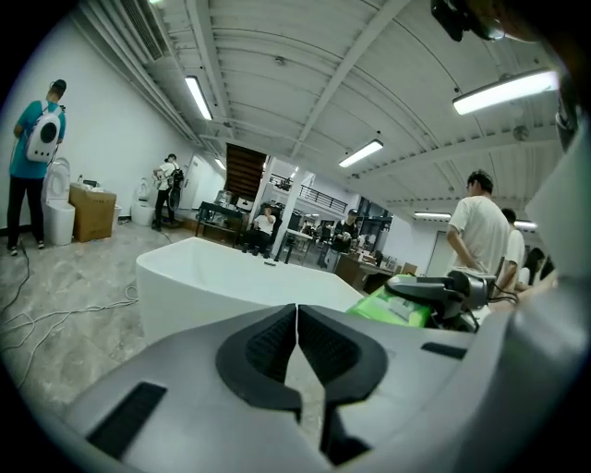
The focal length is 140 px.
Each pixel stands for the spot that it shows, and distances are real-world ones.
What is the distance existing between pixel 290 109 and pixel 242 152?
253.0cm

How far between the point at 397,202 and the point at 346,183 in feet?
6.787

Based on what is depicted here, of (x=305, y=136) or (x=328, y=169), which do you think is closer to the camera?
(x=305, y=136)

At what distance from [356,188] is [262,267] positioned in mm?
4415

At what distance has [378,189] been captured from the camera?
420.1 cm

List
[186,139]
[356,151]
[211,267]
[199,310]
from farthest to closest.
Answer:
[186,139] > [356,151] > [211,267] > [199,310]

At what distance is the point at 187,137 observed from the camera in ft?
10.328

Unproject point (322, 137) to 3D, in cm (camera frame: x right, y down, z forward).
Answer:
(59.4, -216.9, 265.0)

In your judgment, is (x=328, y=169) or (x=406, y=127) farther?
(x=328, y=169)

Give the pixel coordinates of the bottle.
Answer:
[399,304]

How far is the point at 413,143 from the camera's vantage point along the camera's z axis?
173.0cm

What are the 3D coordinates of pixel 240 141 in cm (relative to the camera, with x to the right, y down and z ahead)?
(-152.2, -261.5, 328.4)

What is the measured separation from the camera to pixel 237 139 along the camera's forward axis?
327.5 cm

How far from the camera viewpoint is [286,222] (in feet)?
12.576

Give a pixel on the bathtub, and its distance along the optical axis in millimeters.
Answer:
(231, 276), 1119 millimeters

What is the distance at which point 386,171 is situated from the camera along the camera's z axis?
2.724 m

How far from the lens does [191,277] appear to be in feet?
3.039

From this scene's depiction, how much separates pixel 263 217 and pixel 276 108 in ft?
7.986

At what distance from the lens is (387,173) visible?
9.057 ft
